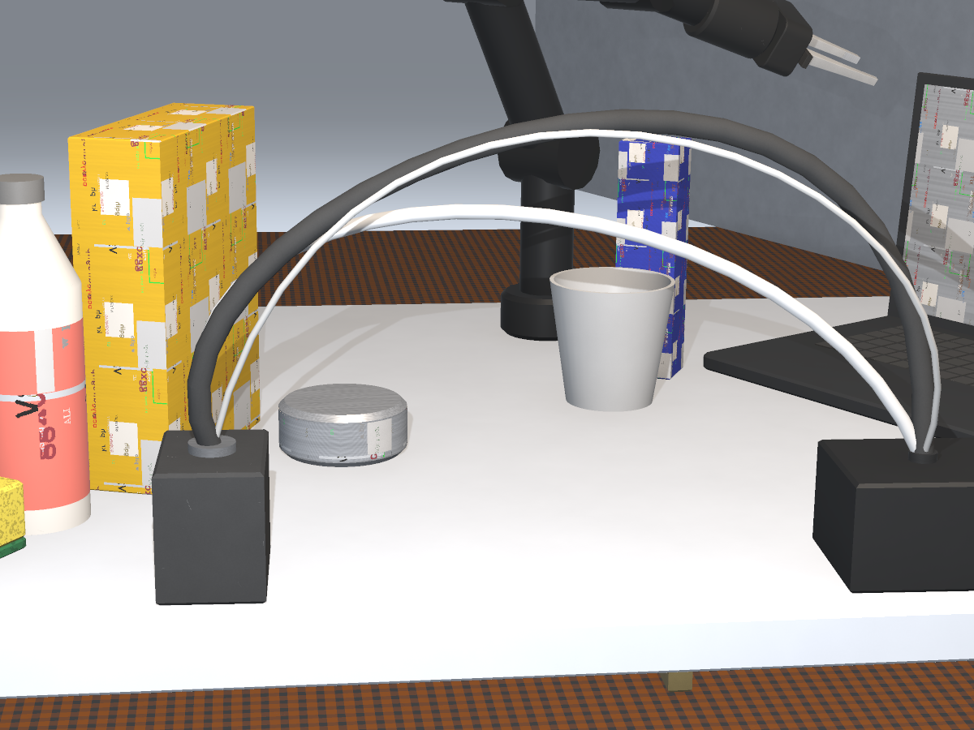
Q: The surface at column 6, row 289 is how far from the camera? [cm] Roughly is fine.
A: 110 centimetres.
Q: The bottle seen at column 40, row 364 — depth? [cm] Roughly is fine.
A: 112 centimetres.
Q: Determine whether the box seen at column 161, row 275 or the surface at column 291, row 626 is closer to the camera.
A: The surface at column 291, row 626.
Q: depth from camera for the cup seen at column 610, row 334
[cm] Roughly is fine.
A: 138 centimetres.
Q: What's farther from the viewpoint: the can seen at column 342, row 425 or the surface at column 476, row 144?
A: The can seen at column 342, row 425.
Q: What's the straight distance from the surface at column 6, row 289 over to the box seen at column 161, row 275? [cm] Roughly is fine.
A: 10 centimetres.
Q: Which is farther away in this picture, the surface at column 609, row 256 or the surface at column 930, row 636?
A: The surface at column 609, row 256.
